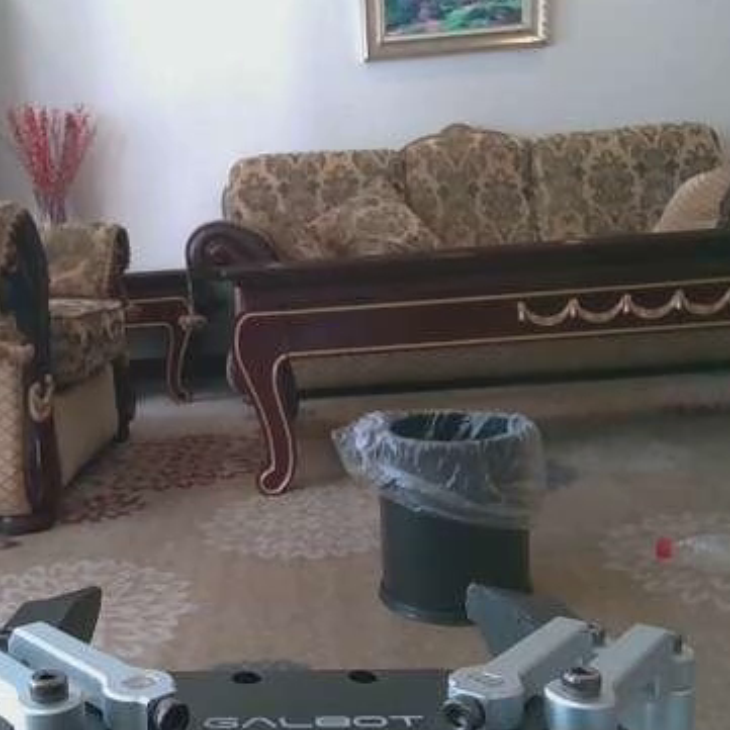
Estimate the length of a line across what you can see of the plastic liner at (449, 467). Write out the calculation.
True span: about 28.1 cm
Edges: (343, 462), (545, 473)
Span in the image = sqrt((545 - 343)^2 + (473 - 462)^2) = 202 px
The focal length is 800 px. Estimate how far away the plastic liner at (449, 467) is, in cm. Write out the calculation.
Distance = focal length * true span / span in the image = 800 * 28.1 / 202 = 111.3 cm
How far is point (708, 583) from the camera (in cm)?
117.9
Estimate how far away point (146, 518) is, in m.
1.709
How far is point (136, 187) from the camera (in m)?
3.721
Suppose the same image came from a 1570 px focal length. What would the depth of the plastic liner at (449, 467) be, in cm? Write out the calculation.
Distance = focal length * true span / span in the image = 1570 * 28.1 / 202 = 218.4 cm
